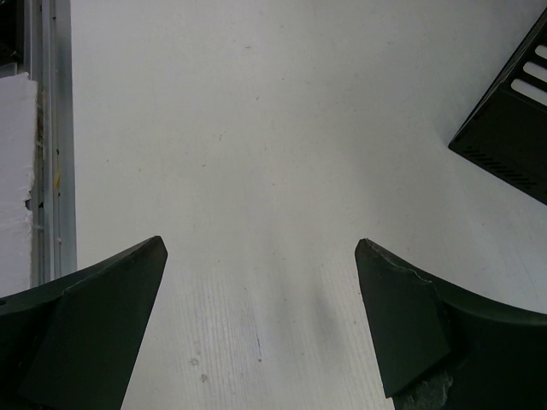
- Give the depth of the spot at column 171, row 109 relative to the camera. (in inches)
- around 14 inches
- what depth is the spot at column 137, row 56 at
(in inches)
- around 15 inches
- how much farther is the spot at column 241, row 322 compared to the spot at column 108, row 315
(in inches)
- around 7 inches
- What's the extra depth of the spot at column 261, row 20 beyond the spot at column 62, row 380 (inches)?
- around 12 inches
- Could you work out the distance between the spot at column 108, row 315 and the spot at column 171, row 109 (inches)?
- around 11 inches
